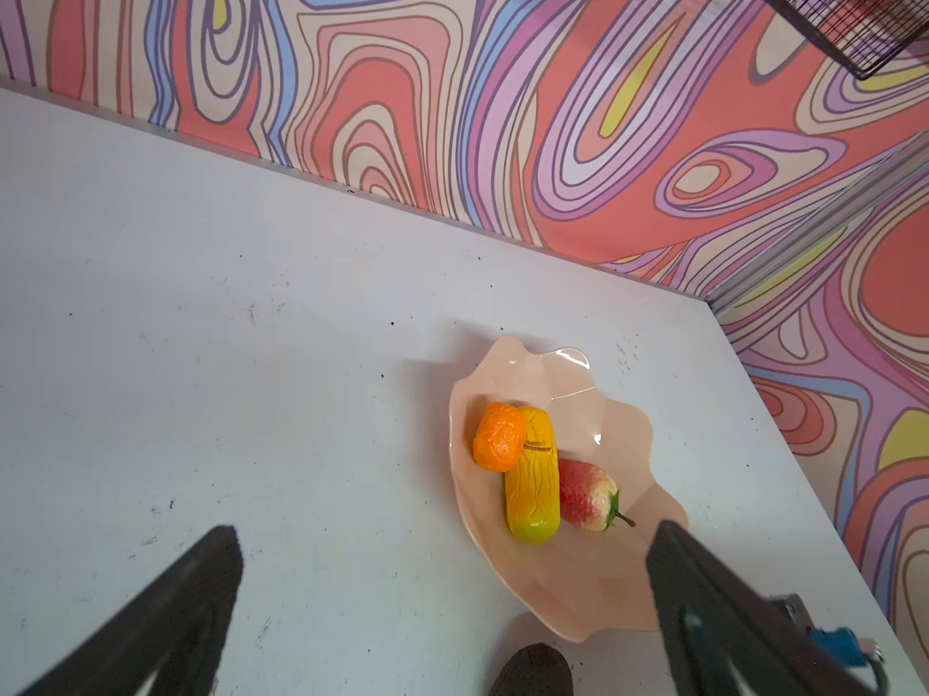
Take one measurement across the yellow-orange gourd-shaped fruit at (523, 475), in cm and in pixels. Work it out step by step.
True size ≈ 4.8 cm
Endpoints: (504, 476), (558, 475)
Apparent size = sqrt((558 - 504)^2 + (476 - 475)^2) = 54 px
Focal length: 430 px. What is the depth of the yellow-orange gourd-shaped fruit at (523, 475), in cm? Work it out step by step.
Depth = focal length * true size / apparent size = 430 * 4.8 / 54 = 38.2 cm
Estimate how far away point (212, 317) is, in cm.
38.8
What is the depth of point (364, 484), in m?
0.358
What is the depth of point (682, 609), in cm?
8.2
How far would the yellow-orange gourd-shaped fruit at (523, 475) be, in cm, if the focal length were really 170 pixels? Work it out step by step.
Depth = focal length * true size / apparent size = 170 * 4.8 / 54 = 15.1 cm
